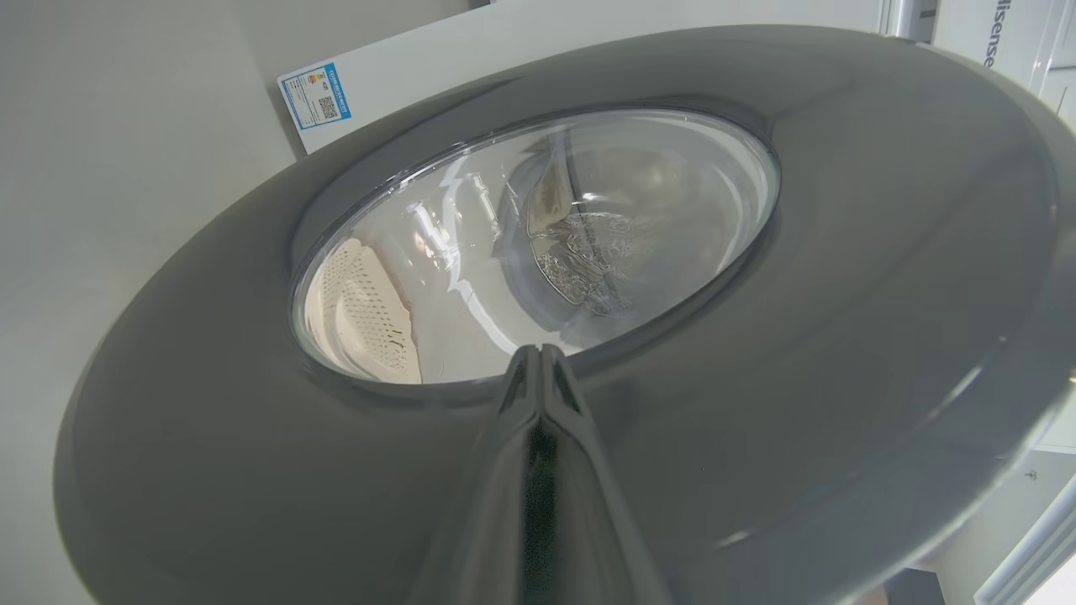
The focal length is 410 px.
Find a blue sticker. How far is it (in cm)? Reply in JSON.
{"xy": [315, 95], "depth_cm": 56.3}
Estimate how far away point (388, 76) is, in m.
0.496
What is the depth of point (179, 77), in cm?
42.9
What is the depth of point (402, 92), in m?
0.494
